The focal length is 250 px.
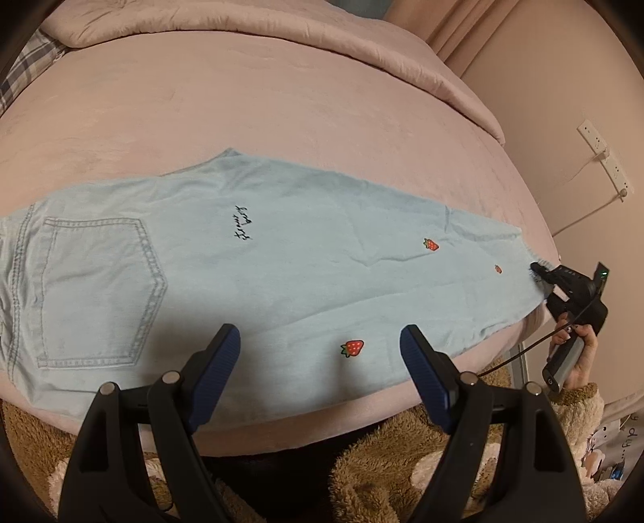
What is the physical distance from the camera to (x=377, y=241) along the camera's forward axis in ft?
0.674

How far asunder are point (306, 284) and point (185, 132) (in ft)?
0.640

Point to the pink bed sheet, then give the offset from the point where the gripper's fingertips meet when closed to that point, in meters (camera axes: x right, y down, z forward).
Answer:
[241, 112], offset (-0.093, -0.208, 0.104)

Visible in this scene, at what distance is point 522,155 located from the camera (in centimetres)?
88.3

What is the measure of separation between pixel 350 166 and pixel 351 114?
130 millimetres

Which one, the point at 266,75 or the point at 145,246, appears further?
the point at 266,75

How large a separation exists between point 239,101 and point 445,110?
59.4 centimetres

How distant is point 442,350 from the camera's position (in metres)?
0.193

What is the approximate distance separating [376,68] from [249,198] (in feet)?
1.938

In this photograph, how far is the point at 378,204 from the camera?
220 millimetres

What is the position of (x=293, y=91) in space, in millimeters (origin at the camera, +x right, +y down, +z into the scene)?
(-42, -248, 293)

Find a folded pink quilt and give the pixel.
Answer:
(281, 24)

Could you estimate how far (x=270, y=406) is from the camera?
0.435 ft

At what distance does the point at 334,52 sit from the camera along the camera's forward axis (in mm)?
451

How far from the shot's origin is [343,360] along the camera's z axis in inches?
6.22

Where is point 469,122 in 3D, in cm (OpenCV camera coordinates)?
(48.0, -46.4, 60.9)

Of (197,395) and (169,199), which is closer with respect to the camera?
(197,395)

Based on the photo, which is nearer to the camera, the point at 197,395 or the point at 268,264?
the point at 197,395

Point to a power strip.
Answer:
[604, 160]

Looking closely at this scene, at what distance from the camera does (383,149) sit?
29.9cm
